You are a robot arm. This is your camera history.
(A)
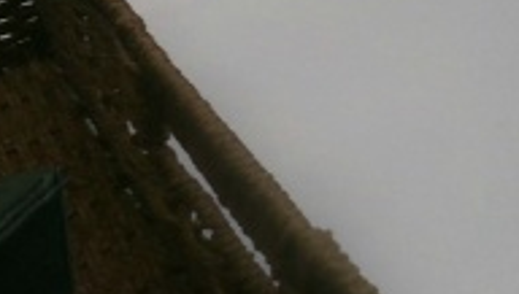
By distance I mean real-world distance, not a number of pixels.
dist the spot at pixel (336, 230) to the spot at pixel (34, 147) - 15cm
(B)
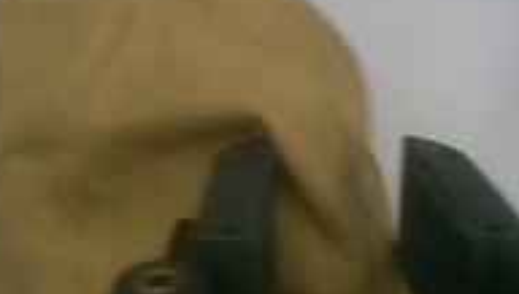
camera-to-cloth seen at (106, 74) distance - 14cm
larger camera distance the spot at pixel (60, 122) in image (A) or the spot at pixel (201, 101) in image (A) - the spot at pixel (60, 122) in image (A)
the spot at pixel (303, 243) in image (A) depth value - 15cm
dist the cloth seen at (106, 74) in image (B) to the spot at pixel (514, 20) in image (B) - 26cm
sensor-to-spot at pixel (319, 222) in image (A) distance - 28cm
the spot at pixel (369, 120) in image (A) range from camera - 32cm
